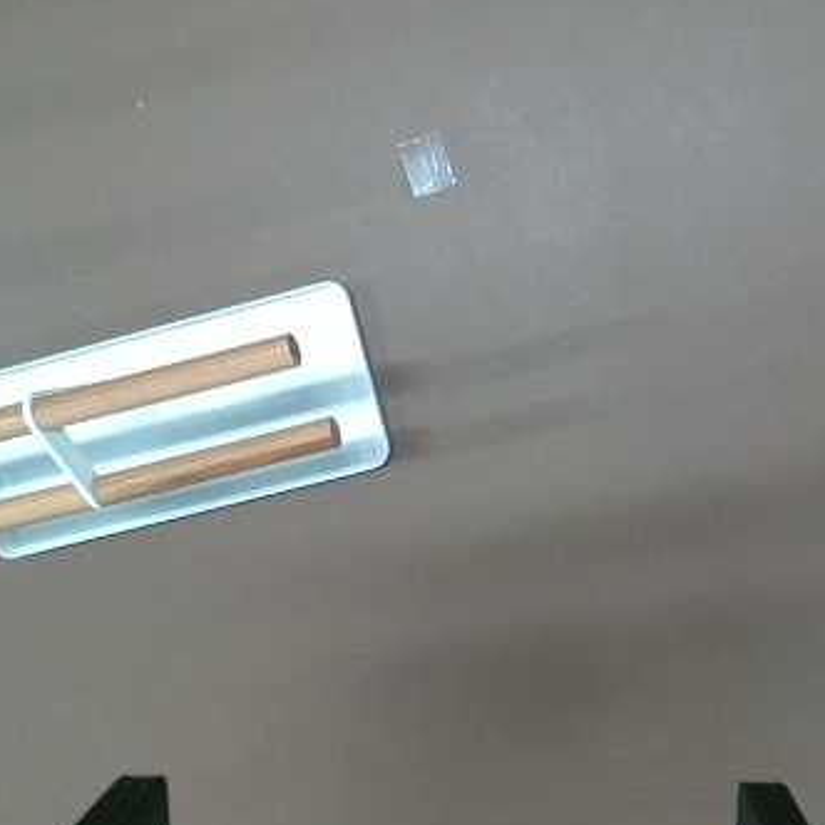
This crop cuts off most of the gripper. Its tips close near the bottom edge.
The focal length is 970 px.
Query: Give the distance from the end effector fingertips to the white tray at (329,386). Write numbers in words.
Result: fifteen inches
Query: How far must the fingertips go to be at the small pale scrap? Write numbers in words.
Result: sixteen inches
